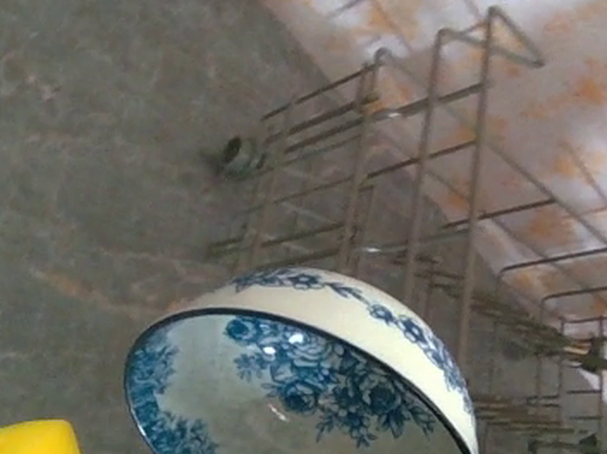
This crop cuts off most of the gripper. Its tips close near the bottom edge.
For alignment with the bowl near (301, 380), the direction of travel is left.
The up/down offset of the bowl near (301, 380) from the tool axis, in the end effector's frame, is 0.094 m down.
